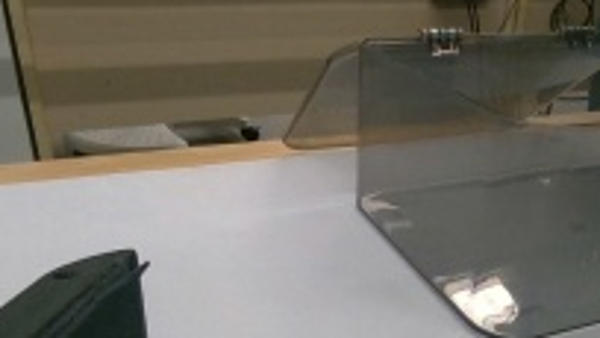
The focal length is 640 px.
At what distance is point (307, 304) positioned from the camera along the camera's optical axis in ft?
0.962

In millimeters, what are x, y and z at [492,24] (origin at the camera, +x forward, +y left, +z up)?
(1636, -497, 369)

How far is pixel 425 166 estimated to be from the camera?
29.2cm

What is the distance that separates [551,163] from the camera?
229mm

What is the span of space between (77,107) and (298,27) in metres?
0.513

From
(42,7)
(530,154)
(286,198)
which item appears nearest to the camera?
(530,154)

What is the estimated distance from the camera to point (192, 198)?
40.4 cm

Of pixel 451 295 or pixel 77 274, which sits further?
pixel 451 295

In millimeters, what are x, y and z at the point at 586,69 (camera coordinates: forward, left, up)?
(428, -197, 69)

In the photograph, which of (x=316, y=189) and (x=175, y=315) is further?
(x=316, y=189)

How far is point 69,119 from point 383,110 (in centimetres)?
122.8

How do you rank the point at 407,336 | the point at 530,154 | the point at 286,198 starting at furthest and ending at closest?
the point at 286,198 > the point at 407,336 > the point at 530,154

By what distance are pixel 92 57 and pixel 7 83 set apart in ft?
0.557

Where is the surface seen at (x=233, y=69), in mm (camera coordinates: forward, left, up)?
(1511, 145, 223)

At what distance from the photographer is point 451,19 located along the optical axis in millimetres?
1620

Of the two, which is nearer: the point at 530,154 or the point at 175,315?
the point at 530,154

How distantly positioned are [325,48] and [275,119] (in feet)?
0.679

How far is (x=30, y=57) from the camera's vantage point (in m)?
1.364

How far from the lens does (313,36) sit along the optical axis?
60.71 inches

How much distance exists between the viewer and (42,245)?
348mm

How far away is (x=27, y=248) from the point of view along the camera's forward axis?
0.346m

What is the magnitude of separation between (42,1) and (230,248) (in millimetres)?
1150

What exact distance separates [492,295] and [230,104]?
1.322 m
